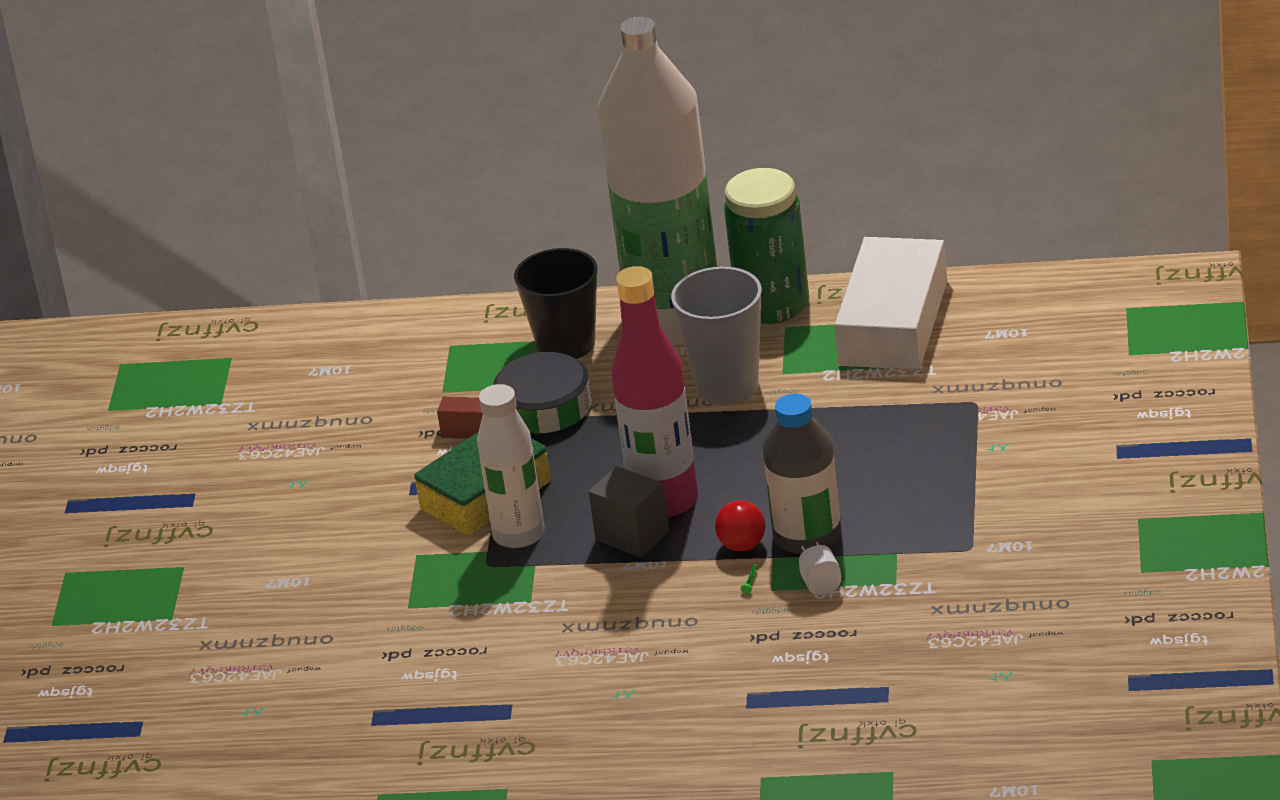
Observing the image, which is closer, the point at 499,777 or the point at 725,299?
the point at 499,777

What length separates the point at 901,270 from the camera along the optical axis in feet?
12.761

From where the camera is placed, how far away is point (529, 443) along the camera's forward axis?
3653 mm

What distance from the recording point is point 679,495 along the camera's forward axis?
3701 mm

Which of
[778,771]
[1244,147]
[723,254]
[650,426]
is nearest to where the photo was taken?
[778,771]

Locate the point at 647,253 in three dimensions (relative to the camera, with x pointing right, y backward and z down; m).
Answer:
(0.007, -3.859, -0.130)

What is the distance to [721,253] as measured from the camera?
18.037ft

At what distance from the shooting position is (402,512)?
375.7 centimetres

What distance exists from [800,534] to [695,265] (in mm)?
344

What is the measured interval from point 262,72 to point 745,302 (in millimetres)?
2265

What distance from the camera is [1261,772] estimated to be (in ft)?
11.042

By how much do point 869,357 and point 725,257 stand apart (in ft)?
5.420

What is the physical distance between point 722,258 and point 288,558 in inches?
72.43

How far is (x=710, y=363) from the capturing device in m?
3.801

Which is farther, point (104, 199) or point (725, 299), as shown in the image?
point (104, 199)

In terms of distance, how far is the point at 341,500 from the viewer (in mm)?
3781

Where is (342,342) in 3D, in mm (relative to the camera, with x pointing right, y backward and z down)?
(-273, -3976, -53)
